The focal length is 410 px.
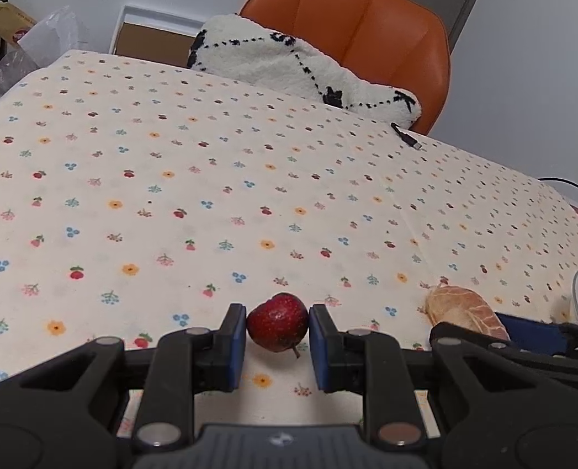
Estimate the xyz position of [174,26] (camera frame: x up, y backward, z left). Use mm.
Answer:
(788, -1375, 433)

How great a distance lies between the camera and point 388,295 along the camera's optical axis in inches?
9.38

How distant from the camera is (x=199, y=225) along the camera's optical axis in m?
0.227

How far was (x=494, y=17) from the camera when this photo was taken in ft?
4.428

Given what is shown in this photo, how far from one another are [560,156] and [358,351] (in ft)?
4.197

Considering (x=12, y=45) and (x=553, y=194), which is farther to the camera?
(x=12, y=45)

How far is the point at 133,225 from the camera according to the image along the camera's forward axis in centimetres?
20.7

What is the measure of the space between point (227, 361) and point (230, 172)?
194 mm

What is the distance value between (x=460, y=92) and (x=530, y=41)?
1.354 feet

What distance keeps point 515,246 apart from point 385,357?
32.3 cm

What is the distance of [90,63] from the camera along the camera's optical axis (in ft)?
1.120

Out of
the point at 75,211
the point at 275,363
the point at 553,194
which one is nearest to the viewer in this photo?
the point at 275,363

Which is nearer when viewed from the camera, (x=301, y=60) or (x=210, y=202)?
(x=210, y=202)

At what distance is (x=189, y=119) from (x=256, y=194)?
0.333 ft

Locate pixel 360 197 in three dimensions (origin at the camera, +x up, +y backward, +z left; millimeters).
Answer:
(29, -317, -56)

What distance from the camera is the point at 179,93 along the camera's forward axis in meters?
0.352

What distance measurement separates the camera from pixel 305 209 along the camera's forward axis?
27.6 centimetres

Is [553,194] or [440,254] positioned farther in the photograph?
[553,194]

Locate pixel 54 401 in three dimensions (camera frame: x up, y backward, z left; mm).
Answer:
(-32, -63, 43)

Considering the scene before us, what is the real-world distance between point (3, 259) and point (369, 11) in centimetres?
89.9

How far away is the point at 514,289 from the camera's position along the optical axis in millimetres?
295

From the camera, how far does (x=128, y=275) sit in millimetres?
183

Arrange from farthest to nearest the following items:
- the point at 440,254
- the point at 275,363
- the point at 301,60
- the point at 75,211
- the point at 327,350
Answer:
1. the point at 301,60
2. the point at 440,254
3. the point at 75,211
4. the point at 275,363
5. the point at 327,350
